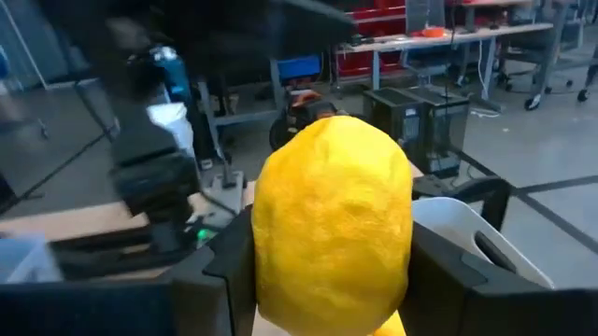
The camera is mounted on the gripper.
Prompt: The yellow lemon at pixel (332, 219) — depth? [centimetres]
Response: 7.1 cm

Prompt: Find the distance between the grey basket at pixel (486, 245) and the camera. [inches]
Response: 10.8 in

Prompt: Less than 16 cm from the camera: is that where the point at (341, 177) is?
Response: yes

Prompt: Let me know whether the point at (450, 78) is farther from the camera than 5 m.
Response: no

